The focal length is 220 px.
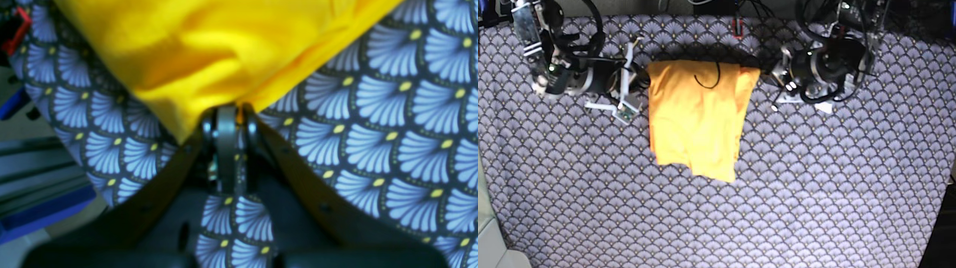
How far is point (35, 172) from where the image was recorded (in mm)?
223

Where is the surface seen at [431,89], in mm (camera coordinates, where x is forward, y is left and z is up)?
(119, -105, 24)

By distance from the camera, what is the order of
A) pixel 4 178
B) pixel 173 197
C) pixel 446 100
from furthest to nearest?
pixel 4 178 > pixel 446 100 > pixel 173 197

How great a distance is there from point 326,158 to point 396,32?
79mm

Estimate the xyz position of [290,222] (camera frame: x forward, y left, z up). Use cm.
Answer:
(6.9, -1.6, -2.8)

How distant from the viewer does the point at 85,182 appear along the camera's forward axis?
0.302 meters

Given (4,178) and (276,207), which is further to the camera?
(4,178)

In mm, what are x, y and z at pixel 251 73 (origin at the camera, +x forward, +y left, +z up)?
(114, -6, 31)

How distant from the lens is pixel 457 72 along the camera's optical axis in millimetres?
117

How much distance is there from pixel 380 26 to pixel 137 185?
0.176m

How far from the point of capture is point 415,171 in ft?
0.406

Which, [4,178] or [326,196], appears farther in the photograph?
[4,178]

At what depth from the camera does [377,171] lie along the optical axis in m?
0.127

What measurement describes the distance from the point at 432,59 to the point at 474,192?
78 millimetres

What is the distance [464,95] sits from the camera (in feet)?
0.386

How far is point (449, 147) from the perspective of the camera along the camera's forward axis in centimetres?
12.1

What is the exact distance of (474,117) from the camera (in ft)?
0.387

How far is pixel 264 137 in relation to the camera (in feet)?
0.293

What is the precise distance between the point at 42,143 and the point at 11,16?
153 millimetres

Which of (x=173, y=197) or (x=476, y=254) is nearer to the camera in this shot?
(x=173, y=197)

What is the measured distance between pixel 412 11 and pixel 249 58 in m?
0.092

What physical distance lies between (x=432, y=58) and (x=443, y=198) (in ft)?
0.257

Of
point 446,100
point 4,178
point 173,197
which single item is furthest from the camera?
point 4,178
